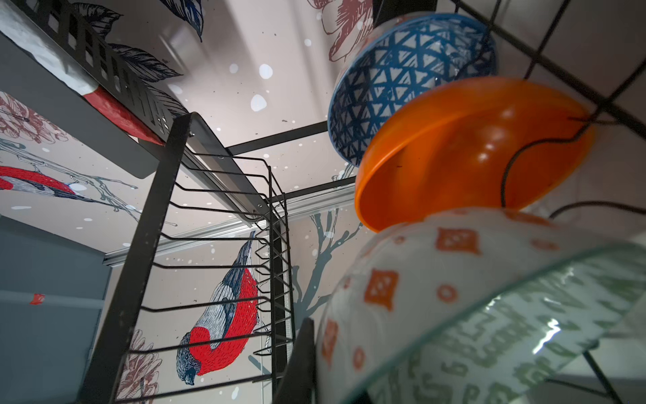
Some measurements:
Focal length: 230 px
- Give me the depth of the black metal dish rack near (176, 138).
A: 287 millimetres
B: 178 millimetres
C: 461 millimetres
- B
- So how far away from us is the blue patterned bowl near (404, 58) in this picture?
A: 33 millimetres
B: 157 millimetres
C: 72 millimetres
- B
